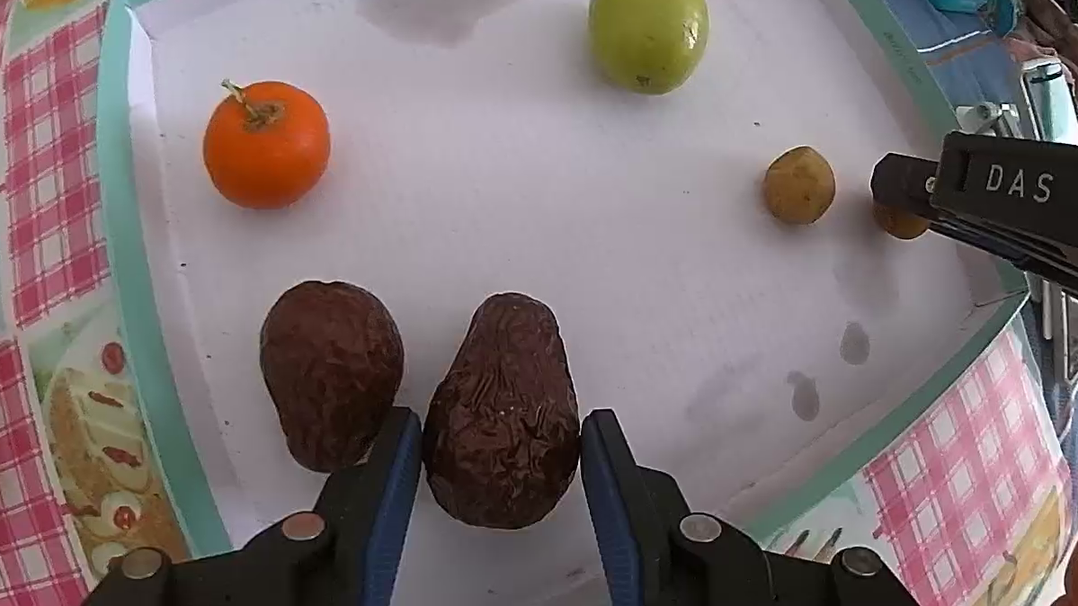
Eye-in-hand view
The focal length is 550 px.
Q1. check: width of the dark wrinkled fruit @ <502, 429> < 1 cm?
Options: No | Yes
A1. No

Q2. From this vantage point, how far off is the dark wrinkled fruit @ <502, 429>?
Options: 3 cm | 1 cm | 5 cm | 11 cm
A2. 11 cm

Q3. Camera-to-white tray range?
Options: 16 cm | 33 cm
A3. 16 cm

Q4. what depth is the green fruit @ <646, 3> at
Options: 29 cm | 7 cm | 14 cm | 3 cm
A4. 14 cm

